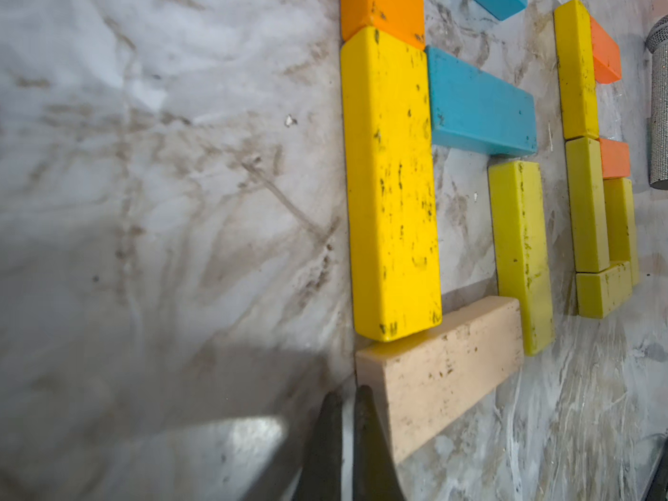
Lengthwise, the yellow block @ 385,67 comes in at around 89 mm.
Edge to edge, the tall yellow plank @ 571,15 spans 25 mm.
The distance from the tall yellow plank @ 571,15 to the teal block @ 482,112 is 169 mm.
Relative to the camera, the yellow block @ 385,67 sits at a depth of 100 mm.
